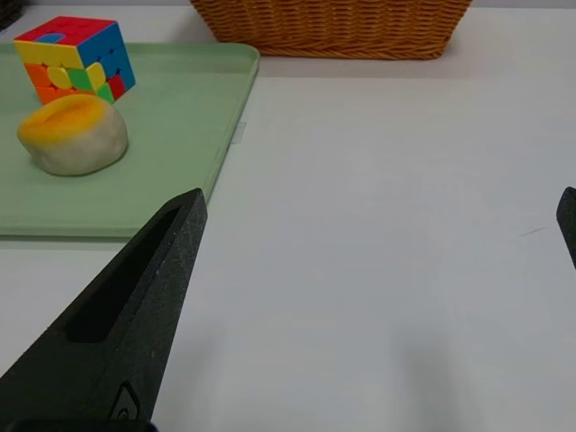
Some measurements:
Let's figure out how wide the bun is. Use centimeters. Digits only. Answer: 6.1
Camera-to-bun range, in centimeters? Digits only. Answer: 28.3
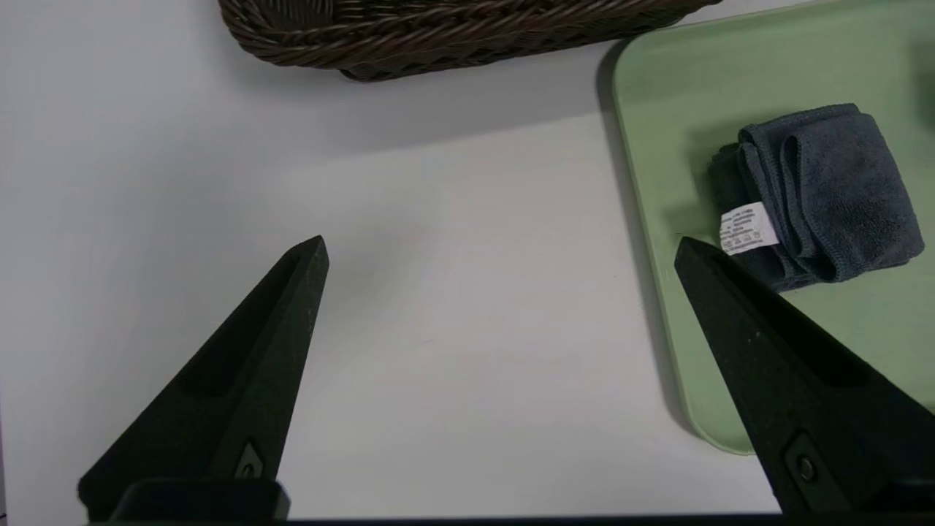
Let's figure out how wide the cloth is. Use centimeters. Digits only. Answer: 10.1
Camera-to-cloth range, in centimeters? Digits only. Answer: 26.0
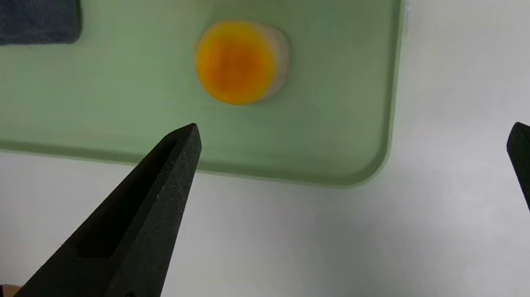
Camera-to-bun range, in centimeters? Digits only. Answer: 25.1
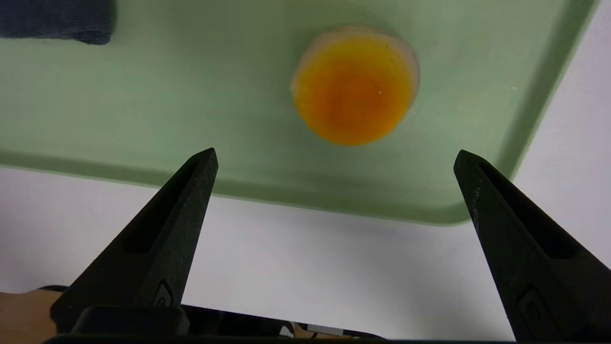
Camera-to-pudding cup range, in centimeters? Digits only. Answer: 13.9
